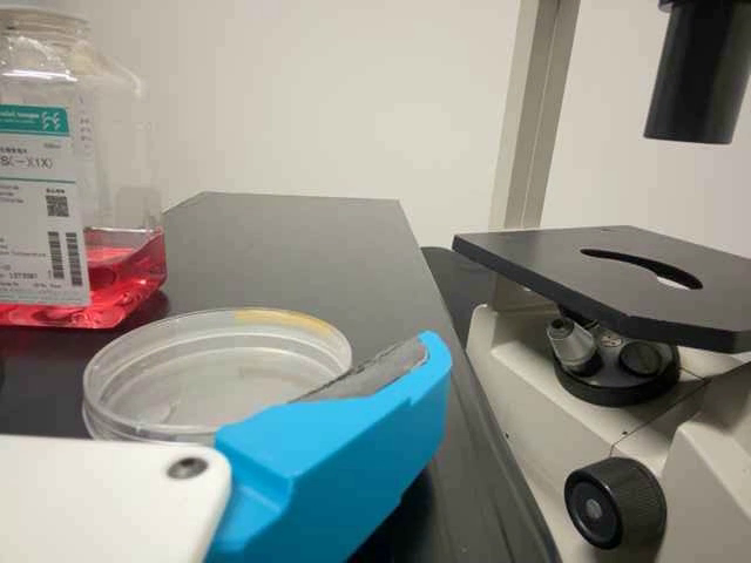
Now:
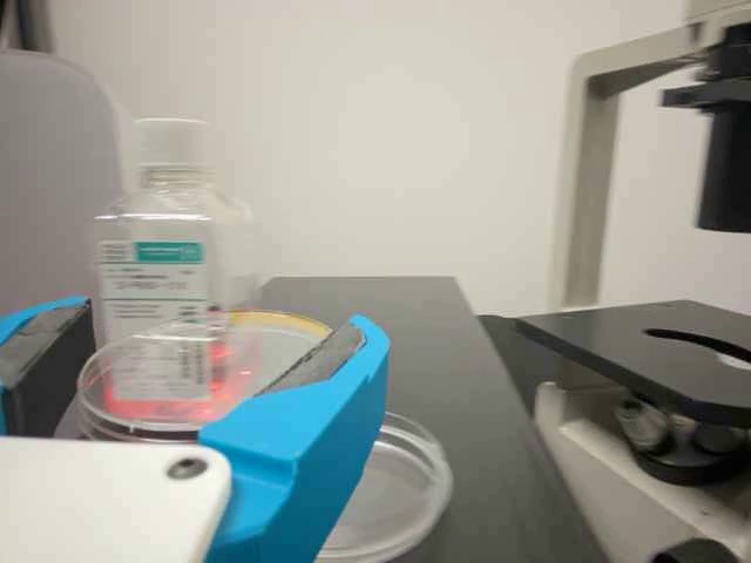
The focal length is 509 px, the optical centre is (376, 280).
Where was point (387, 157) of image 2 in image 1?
[334, 72]
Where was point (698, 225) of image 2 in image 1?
[651, 134]
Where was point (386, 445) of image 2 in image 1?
[296, 357]
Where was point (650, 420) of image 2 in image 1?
[579, 340]
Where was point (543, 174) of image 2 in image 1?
[496, 102]
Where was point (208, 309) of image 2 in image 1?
[80, 194]
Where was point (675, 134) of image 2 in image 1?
[629, 67]
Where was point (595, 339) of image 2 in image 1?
[532, 257]
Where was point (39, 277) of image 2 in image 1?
out of view
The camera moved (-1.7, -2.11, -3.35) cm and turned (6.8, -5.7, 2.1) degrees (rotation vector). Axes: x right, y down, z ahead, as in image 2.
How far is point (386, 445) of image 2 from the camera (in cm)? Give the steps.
Match in image 1: (296, 357)
Lens distortion: small
Without the rotation = (296, 357) rotated by (-6.8, 5.7, -2.1) degrees = (350, 421)
Parallax in x = 350 - 386 = -36 px
Pixels from centre = 350 - 376 = -26 px
Depth = (focal length * move right - pixels from centre * move ahead) / parallax = (509 * (-1.7) - (-26) * (-3.35)) / (-36) = (-865.3 - 87.1) / (-36) = -952.4 / (-36) = 26.5 cm
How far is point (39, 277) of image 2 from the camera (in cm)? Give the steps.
Match in image 1: out of view, so can't triangulate
Depth ~ 29.9 cm
